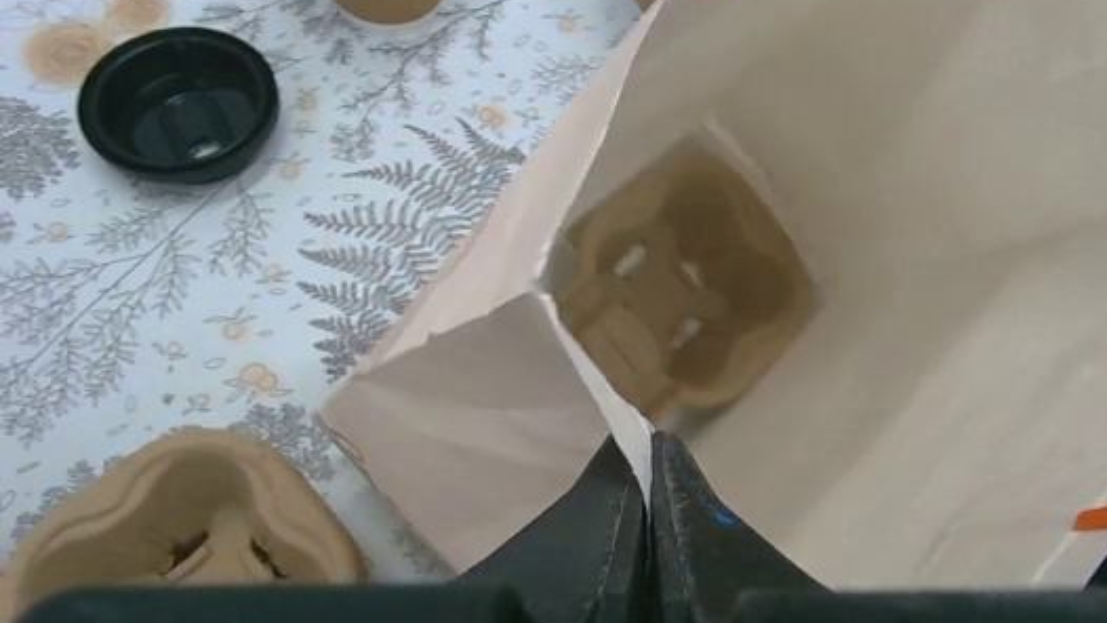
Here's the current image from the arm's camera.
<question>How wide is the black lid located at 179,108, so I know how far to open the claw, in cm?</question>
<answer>That'd be about 8.9 cm.</answer>
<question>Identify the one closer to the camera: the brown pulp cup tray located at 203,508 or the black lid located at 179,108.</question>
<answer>The brown pulp cup tray is nearer.</answer>
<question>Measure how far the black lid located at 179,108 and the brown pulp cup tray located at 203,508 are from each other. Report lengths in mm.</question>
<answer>Roughly 213 mm.</answer>
